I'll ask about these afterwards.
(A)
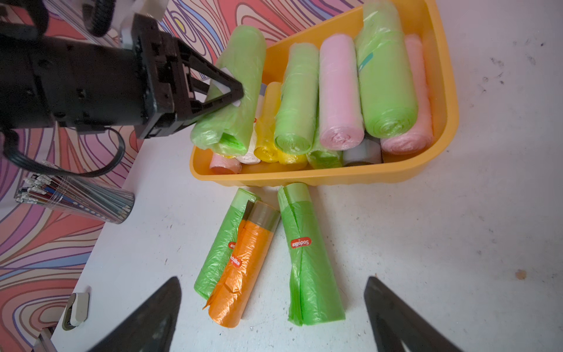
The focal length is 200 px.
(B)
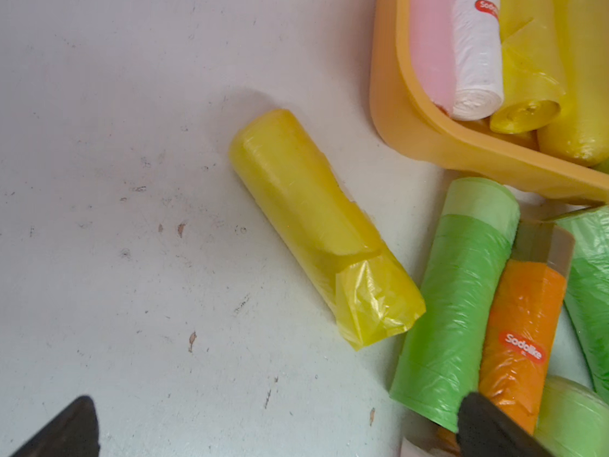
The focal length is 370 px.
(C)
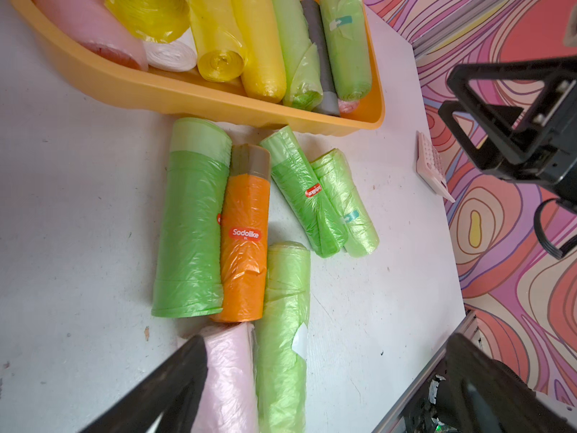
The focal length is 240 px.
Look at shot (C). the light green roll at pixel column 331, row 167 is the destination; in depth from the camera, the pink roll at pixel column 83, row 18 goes farther
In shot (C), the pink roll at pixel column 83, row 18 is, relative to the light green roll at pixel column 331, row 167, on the left.
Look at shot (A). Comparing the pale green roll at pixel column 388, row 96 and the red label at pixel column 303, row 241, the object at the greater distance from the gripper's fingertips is the pale green roll.
